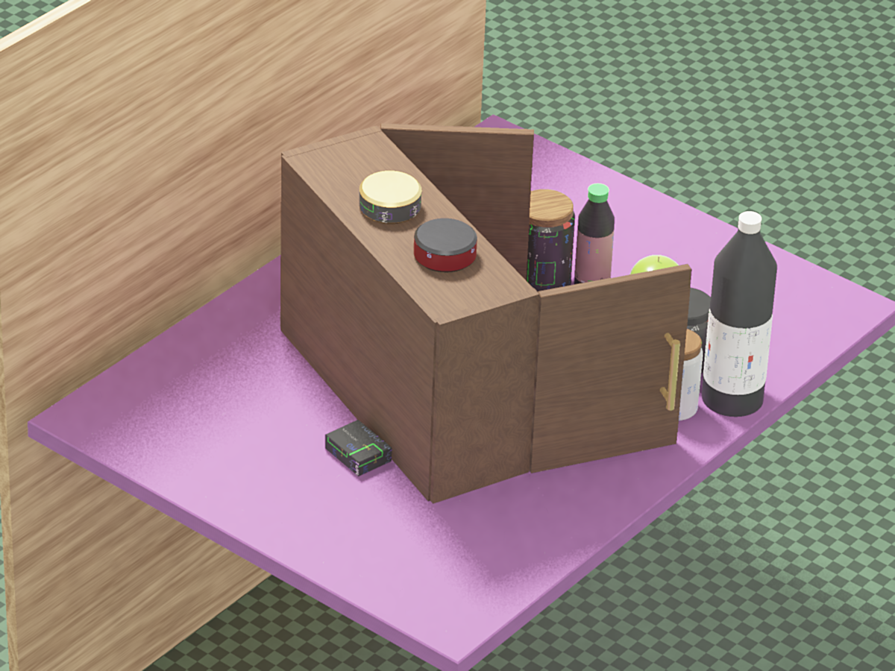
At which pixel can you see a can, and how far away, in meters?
(445, 244), 4.965 meters

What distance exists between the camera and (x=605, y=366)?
504.8 cm

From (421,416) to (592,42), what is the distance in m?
2.368

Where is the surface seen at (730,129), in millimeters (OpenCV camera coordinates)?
(534, -389, 7017)

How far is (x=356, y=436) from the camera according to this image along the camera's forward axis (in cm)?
513.2

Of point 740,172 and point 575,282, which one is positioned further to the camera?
point 740,172

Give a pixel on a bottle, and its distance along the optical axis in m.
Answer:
[740, 322], 5.138 m

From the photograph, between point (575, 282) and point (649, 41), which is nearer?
point (575, 282)

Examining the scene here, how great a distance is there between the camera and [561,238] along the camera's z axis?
538.1cm

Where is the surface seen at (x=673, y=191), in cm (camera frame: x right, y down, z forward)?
(41.7, -26.6, 684.4)

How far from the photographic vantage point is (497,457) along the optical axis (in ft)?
16.647

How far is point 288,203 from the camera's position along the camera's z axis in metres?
5.210

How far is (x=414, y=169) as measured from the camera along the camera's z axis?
5.168 metres

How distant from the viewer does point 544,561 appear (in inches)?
195.70

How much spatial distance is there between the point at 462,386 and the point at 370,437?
22.2 centimetres

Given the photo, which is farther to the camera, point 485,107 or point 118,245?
point 485,107

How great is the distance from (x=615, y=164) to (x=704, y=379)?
1.711 metres

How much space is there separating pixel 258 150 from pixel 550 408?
66.3 cm

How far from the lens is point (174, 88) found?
5190 millimetres
